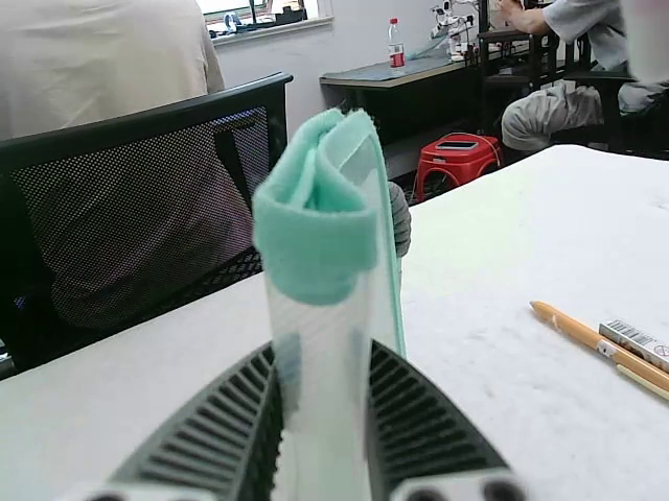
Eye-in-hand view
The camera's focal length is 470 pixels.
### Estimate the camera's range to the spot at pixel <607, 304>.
15.5 in

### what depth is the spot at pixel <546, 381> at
13.1 in

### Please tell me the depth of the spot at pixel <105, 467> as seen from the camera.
12.7 in

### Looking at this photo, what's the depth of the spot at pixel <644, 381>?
12.3 in

